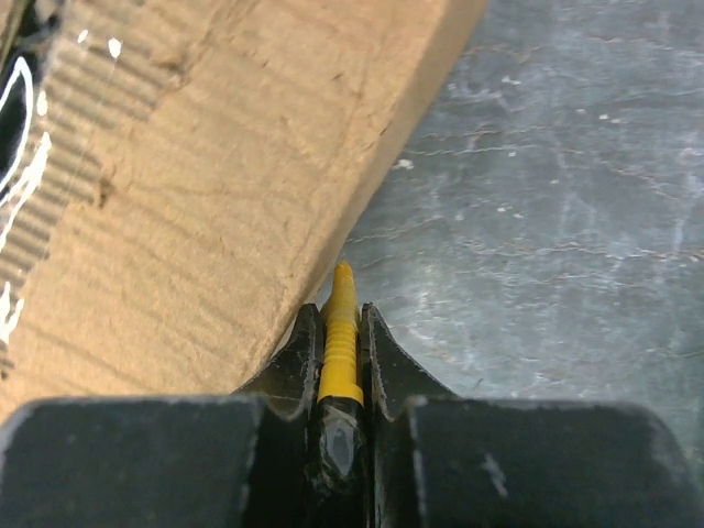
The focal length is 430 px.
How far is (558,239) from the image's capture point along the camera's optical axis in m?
0.260

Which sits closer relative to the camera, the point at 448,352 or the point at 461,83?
the point at 461,83

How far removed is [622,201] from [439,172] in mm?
110

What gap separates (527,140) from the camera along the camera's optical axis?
0.827ft

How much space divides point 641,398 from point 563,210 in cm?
13.3

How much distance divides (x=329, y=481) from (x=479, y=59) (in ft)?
0.803

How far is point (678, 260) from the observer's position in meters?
0.258

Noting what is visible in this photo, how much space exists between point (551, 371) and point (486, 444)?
0.898 feet

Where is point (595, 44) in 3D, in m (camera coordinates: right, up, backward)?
(0.140, 0.125, -0.242)

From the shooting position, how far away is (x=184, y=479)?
3.1 centimetres

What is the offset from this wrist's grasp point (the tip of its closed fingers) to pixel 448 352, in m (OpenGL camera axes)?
(0.065, -0.038, -0.126)

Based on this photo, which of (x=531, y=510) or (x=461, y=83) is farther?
(x=461, y=83)

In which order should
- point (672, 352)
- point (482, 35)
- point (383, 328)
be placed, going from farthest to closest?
point (672, 352) > point (482, 35) > point (383, 328)

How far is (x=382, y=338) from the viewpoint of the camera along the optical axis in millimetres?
112

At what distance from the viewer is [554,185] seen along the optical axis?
25.5 cm

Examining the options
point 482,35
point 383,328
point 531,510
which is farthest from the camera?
point 482,35

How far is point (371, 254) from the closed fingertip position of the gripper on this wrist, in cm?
12.2

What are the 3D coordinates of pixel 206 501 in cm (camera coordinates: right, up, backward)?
(-1.1, -1.8, -3.2)

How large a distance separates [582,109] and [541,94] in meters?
0.025

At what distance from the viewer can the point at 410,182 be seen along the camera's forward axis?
0.852ft

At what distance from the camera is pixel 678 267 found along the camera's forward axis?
0.258 metres

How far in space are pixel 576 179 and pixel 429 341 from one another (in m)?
0.132

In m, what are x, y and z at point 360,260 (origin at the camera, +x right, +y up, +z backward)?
(0.006, 0.003, -0.269)

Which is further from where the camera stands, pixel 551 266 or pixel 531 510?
pixel 551 266

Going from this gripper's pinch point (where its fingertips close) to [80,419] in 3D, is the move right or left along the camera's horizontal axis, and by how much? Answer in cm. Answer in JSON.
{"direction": "left", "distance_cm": 1.9}

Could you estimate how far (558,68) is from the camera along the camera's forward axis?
0.245m

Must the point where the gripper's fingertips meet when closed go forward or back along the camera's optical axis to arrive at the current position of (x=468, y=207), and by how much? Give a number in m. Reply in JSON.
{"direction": "forward", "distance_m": 0.111}
